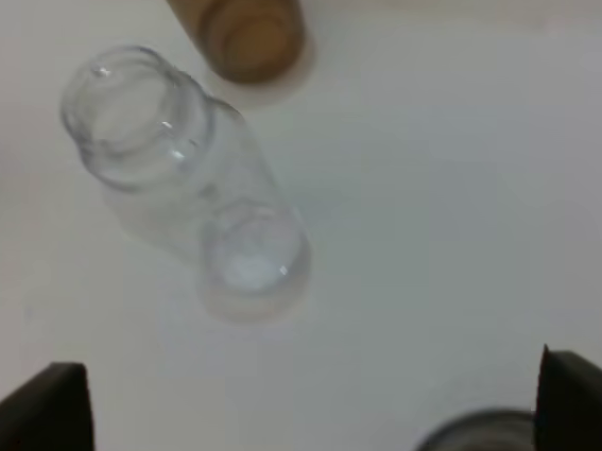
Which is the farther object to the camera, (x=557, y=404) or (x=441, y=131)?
(x=441, y=131)

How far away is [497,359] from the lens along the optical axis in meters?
0.311

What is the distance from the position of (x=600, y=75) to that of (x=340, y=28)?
147 mm

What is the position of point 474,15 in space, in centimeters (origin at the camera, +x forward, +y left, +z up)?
(38.0, -10.0, 12.2)

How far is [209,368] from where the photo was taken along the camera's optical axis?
331 mm

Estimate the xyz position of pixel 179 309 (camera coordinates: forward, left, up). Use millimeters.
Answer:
(346, 65, -45)

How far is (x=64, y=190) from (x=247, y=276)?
0.421 ft

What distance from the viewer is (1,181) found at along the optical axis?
0.394 m

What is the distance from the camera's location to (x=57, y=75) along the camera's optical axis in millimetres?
412

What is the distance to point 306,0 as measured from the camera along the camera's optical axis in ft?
1.313

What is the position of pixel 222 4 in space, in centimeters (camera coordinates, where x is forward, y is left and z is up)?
(33.1, 4.0, 11.2)

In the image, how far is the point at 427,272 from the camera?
12.97 inches

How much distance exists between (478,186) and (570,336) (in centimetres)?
8.7

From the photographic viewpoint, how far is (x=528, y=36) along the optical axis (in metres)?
0.368

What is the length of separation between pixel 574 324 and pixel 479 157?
9.7 centimetres

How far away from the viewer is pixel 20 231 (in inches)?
14.96

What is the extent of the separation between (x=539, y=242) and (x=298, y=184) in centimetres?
12.9

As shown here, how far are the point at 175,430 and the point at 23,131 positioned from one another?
21.0 centimetres

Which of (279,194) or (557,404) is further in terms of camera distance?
(279,194)

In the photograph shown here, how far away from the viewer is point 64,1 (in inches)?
17.00

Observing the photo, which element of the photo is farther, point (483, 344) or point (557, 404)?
point (483, 344)
